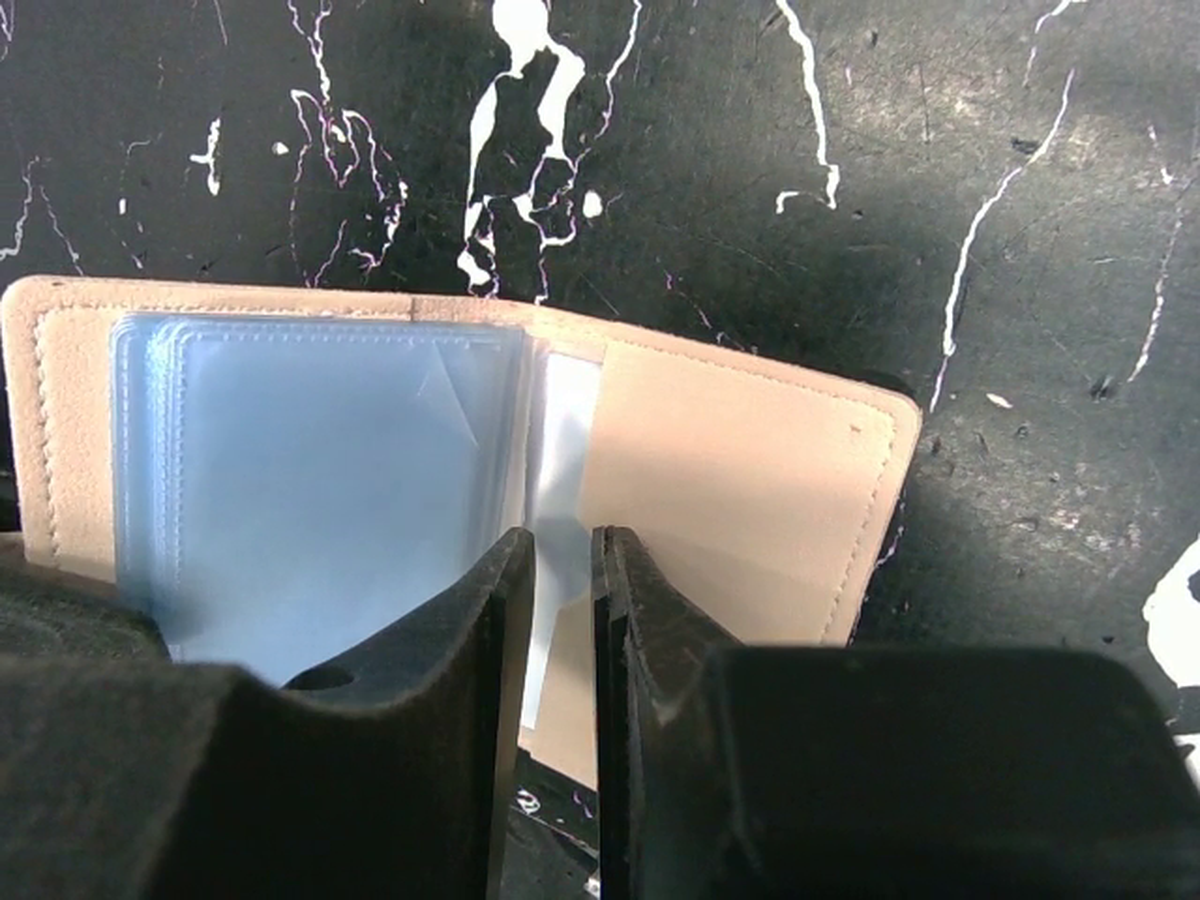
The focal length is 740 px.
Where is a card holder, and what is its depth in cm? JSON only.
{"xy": [310, 469], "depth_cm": 12.4}
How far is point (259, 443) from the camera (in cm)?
11.7
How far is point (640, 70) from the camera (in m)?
0.128
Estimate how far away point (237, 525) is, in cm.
12.0
